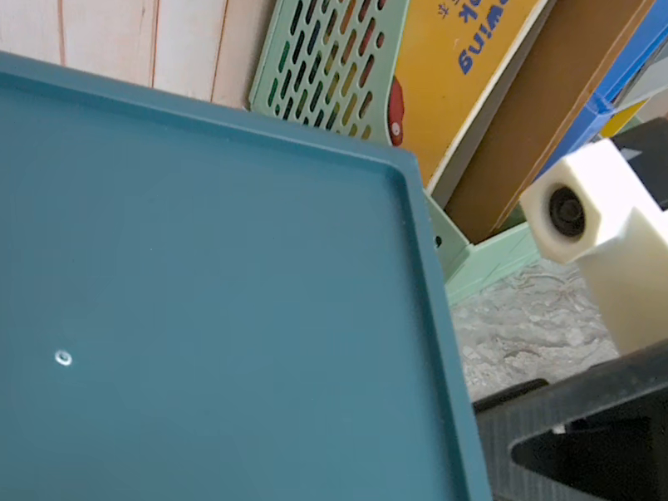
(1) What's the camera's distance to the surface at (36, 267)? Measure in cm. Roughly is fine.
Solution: The estimated depth of the surface at (36, 267) from the camera is 13cm.
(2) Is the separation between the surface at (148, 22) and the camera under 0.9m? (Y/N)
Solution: Y
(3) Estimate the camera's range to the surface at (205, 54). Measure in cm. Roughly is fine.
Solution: The surface at (205, 54) is at a depth of 50cm.
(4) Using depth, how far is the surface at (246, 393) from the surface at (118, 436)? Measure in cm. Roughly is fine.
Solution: The direct distance between the surface at (246, 393) and the surface at (118, 436) works out to 3cm.
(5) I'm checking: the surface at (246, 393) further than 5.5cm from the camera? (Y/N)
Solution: Y
